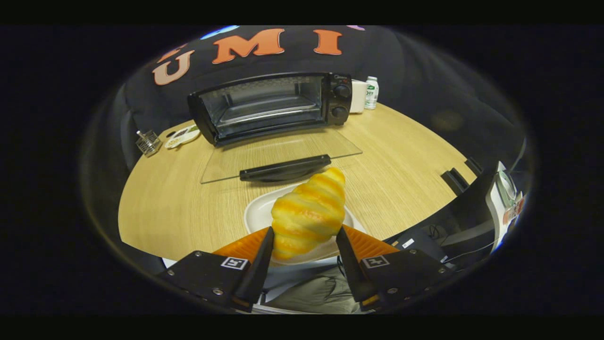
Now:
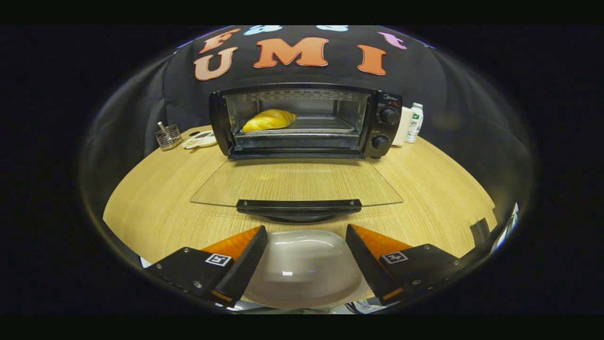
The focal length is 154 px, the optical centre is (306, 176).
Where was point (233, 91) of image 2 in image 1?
[206, 91]
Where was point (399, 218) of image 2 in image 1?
[364, 167]
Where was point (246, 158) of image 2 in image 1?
[231, 142]
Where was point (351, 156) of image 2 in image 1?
[317, 125]
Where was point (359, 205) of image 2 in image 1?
[328, 158]
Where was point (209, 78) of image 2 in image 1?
[169, 81]
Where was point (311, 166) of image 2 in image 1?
[285, 138]
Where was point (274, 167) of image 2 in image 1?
[256, 145]
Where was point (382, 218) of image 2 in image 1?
[353, 170]
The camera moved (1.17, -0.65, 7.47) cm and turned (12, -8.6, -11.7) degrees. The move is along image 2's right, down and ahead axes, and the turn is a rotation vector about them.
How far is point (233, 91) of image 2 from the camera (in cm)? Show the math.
Match in image 1: (206, 91)
Lens distortion: too large to triangulate
Estimated depth ≈ 23.5 cm
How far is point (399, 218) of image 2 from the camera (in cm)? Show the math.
Match in image 1: (364, 167)
Lens distortion: too large to triangulate
Estimated depth ≈ 20.7 cm
